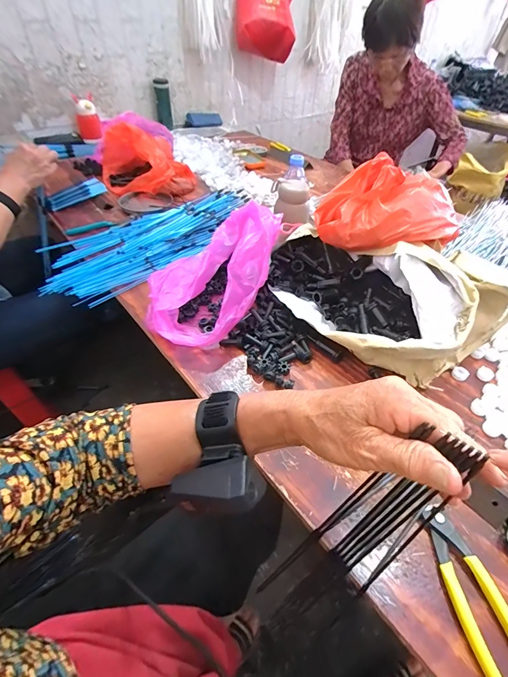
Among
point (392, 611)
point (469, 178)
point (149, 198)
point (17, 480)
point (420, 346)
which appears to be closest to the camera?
point (17, 480)

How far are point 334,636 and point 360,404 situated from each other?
0.914 metres

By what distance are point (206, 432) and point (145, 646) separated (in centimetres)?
32.9

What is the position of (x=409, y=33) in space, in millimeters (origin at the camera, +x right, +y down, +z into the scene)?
(474, -928, 961)

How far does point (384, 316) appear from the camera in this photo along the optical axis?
0.556 meters

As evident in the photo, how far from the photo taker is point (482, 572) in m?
0.337

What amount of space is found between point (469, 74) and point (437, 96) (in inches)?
56.20

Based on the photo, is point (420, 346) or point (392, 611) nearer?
point (392, 611)

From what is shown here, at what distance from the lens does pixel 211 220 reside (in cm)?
75.8

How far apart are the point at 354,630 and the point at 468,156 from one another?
193.5 cm

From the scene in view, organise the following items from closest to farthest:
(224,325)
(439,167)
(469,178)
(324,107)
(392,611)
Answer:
1. (392,611)
2. (224,325)
3. (439,167)
4. (469,178)
5. (324,107)

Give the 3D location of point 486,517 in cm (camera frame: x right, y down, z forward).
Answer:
(26.1, 19.9, 38.0)

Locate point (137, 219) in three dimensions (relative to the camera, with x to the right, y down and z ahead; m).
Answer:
(-0.276, -0.285, 0.804)

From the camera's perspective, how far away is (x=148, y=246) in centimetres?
70.2

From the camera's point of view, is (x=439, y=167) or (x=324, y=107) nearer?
(x=439, y=167)

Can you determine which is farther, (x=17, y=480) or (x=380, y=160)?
(x=380, y=160)

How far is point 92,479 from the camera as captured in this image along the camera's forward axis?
28.7cm

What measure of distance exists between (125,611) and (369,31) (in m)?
1.493

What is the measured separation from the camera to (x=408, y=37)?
968mm

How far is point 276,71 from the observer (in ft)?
5.261

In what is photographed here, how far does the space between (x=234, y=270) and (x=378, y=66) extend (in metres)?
1.049

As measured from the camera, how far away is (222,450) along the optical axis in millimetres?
278

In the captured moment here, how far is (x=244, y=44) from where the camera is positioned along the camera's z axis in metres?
1.344
